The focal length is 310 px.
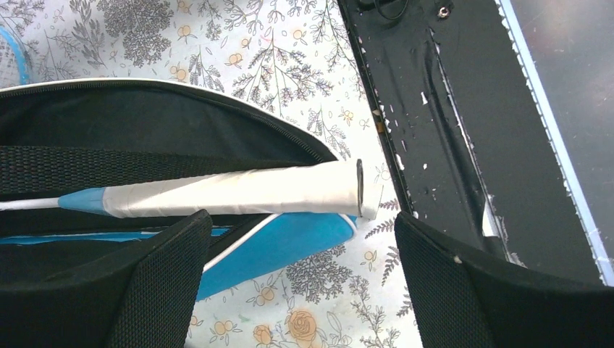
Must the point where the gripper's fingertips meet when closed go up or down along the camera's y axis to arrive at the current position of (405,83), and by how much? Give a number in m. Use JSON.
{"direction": "up", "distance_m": 0.102}

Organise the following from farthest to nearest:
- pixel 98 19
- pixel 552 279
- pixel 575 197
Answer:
pixel 98 19
pixel 575 197
pixel 552 279

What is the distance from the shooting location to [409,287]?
0.130 meters

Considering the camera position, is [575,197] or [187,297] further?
[575,197]

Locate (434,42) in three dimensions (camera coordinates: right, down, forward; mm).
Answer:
(111, -119, 272)

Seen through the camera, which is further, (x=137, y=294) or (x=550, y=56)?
(x=550, y=56)

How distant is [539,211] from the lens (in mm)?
249

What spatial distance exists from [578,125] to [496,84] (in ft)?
0.231

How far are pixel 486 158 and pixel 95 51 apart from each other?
1.381ft

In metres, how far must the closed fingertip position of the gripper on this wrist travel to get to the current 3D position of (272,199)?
0.030

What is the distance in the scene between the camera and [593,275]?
0.239 m

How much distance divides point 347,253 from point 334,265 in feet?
0.056

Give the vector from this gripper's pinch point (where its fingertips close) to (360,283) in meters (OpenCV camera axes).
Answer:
(0.049, 0.076, 0.128)

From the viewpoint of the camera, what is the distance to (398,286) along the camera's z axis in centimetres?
27.1

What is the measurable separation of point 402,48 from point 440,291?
0.787ft

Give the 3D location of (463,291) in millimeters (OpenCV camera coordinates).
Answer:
(42, 31, 84)

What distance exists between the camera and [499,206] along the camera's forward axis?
25.5cm

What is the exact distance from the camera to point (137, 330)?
8.5cm

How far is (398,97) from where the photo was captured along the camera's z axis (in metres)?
0.279

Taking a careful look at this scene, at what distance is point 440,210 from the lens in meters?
0.267

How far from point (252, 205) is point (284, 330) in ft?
0.560

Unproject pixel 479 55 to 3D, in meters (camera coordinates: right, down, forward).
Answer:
(0.147, -0.104, 0.264)

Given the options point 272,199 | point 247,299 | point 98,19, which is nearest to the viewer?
point 272,199

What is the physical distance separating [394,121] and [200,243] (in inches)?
8.11

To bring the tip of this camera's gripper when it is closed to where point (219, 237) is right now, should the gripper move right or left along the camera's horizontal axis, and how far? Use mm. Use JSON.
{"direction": "left", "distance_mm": 52}

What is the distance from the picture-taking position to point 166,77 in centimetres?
33.0

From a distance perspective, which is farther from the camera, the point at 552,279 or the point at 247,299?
the point at 247,299
